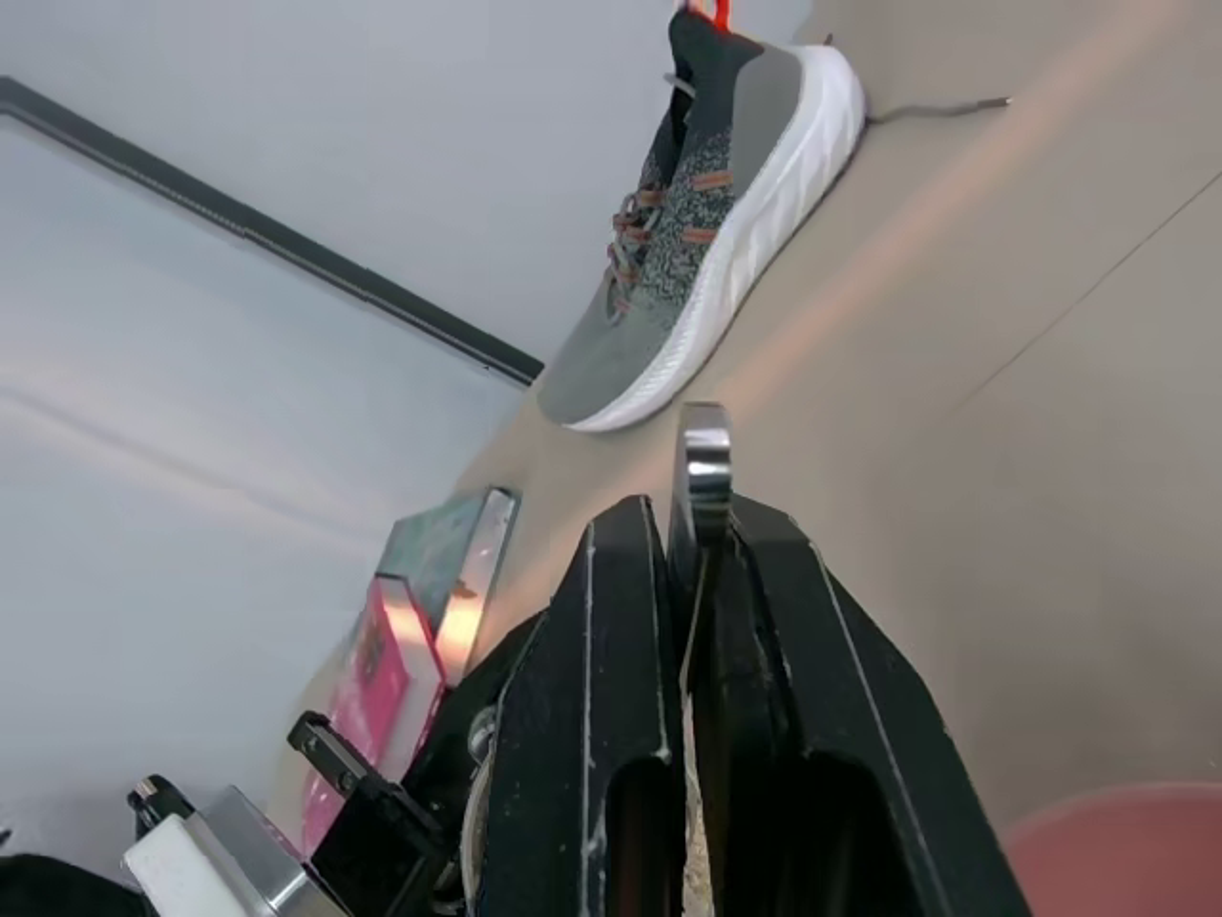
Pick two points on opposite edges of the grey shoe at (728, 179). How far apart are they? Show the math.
Real span ≈ 21.4 cm
Endpoints: (644, 416), (776, 48)
Apparent span = √((776 - 644)² + (416 - 48)²) = 391 px
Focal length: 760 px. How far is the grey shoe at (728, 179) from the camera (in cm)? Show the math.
Distance from the camera = focal length × real span / apparent span = 760 × 21.4 / 391 = 41.6 cm
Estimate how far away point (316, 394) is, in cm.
88.4
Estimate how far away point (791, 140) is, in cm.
39.3
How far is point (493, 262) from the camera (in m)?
0.804
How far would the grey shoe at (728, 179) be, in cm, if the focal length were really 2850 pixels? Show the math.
Distance from the camera = focal length × real span / apparent span = 2850 × 21.4 / 391 = 156.0 cm
